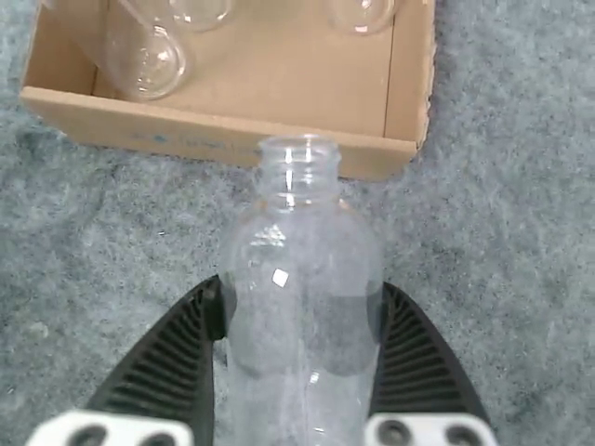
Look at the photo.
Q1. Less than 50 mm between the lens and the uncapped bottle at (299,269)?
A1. No.

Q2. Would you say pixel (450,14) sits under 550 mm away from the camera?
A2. Yes.

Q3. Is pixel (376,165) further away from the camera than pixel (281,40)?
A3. No.

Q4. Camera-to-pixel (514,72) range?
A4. Around 239 mm.

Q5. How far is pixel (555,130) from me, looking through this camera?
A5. Around 236 mm.

